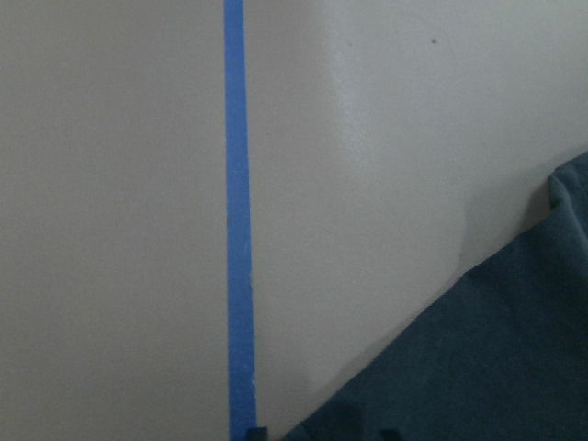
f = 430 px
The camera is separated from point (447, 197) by 21.7 cm.
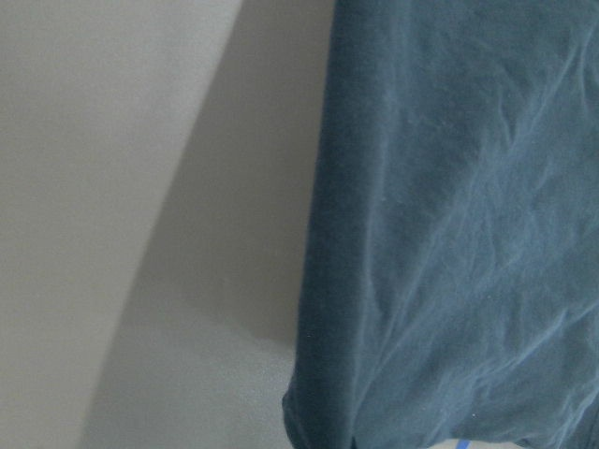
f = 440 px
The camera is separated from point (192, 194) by 17.5 cm.
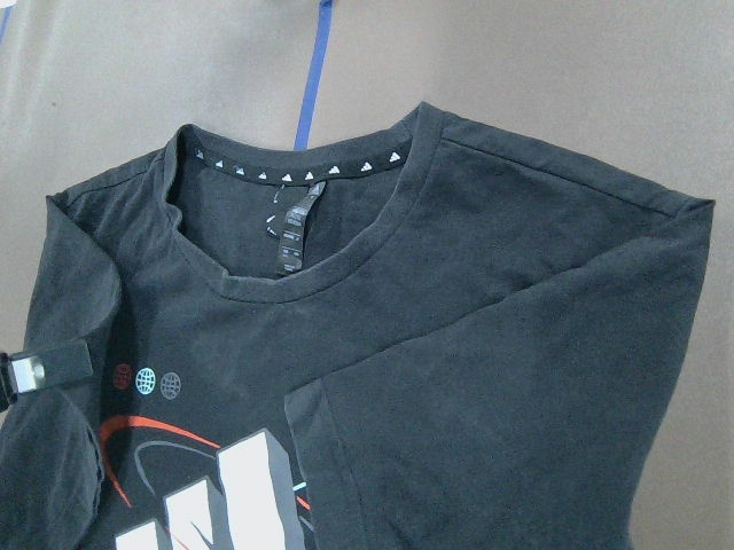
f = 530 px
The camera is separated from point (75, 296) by 40.5 cm.
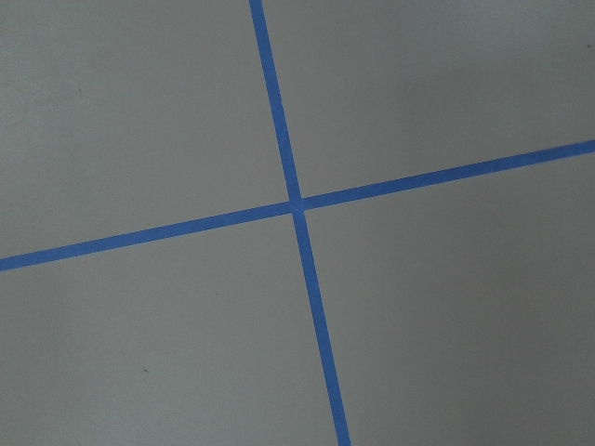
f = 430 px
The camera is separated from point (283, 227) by 34.9 cm.
